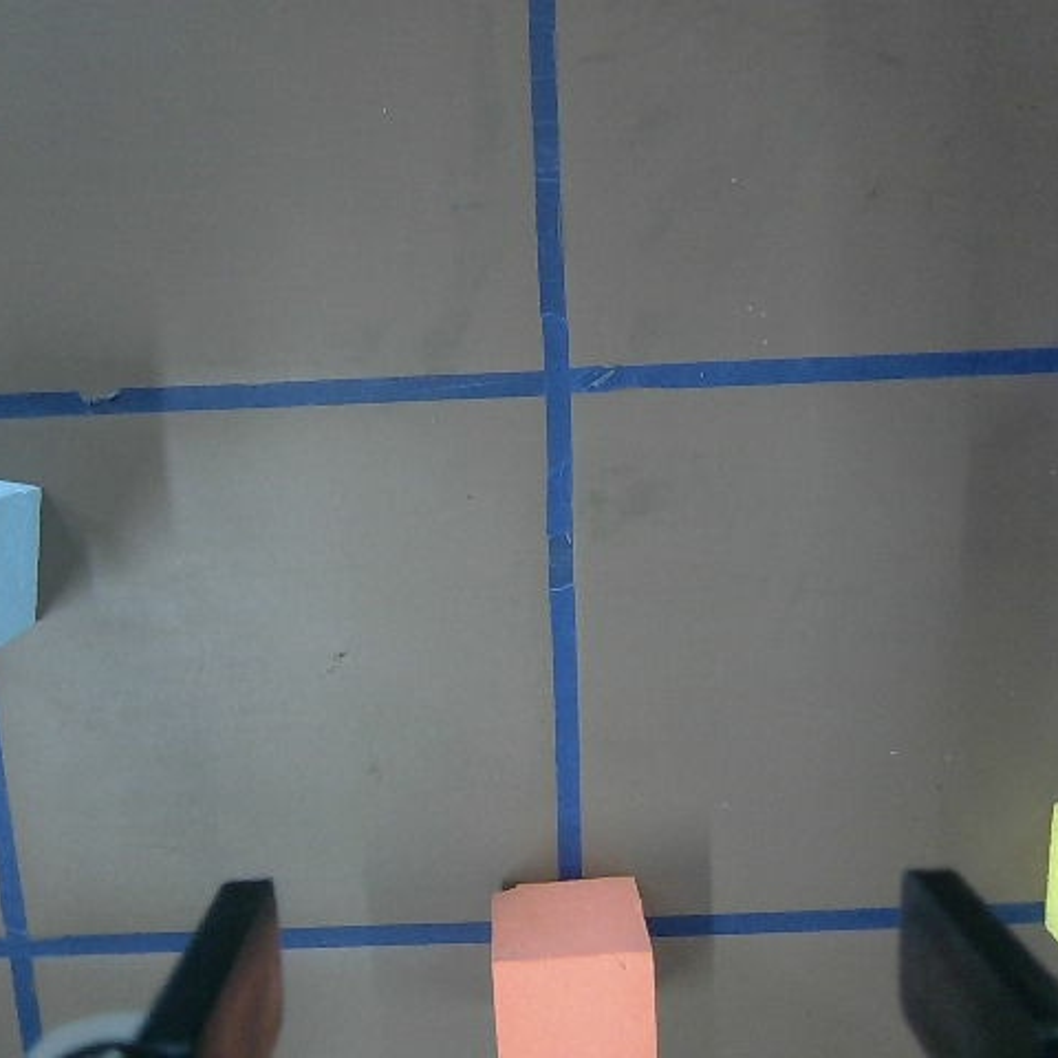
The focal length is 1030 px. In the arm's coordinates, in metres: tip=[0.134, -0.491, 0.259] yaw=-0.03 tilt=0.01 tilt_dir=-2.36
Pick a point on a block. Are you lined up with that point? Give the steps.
Block: pixel (574, 957)
Going straight down, the gripper lands at: (543, 593)
Offset right in the image ≈ 0.008 m
Offset up in the image ≈ -0.129 m
Image right, in the arm's axes = (cos(yaw), sin(yaw)) = (cos(-0.03), sin(-0.03)) = (1.000, -0.030)
Image up, in the arm's axes = (-sin(yaw), cos(yaw)) = (0.030, 1.000)
Move = offset right · image right + offset up · image up = 0.008 · (1.000, -0.030) + (-0.129) · (0.030, 1.000) = (0.004, -0.129) m
Goal = tip + move = (0.134, -0.491) + (0.004, -0.129) = (0.138, -0.620) m
Distance to move = √(0.004² + (-0.129)²) = 0.129 m
Lined up (within 0.02 m)? 0.129 ≥ 0.02, so no
